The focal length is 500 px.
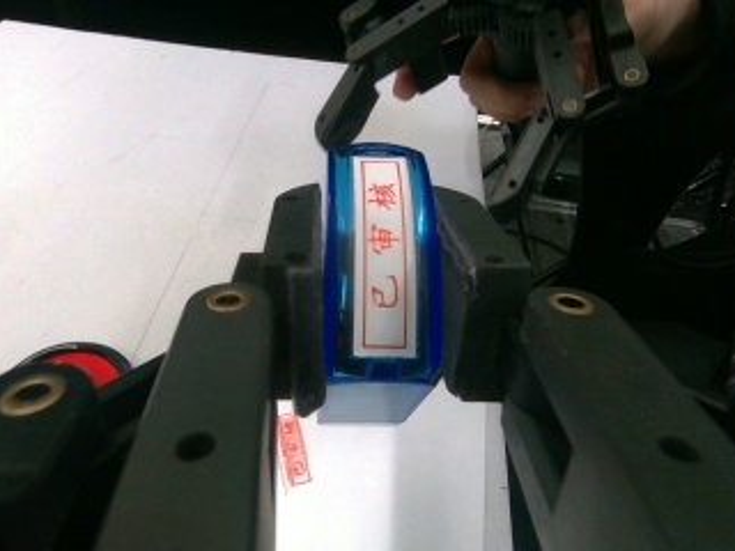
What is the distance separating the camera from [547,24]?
0.650 feet

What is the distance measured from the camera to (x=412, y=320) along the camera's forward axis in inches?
3.87

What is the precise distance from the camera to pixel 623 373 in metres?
0.066

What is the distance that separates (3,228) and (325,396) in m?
0.323

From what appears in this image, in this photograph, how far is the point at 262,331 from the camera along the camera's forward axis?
0.236ft

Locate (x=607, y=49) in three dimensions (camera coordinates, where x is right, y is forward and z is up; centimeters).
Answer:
(9.0, 19.3, 8.6)

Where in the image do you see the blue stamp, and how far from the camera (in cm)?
(382,269), 9.9 cm

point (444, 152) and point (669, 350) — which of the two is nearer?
point (669, 350)

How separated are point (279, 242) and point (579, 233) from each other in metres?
0.420

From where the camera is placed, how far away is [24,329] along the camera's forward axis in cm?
26.6

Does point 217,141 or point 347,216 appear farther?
point 217,141

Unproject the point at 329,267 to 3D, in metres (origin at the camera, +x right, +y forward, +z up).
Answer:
(-0.008, 0.100, 0.002)

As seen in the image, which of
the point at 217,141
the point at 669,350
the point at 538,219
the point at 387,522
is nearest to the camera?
the point at 387,522

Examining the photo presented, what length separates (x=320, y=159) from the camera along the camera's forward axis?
1.294ft

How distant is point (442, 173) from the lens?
15.61 inches

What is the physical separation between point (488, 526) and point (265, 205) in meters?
0.242

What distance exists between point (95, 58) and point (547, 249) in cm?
113.5

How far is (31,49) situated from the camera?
1.529 feet
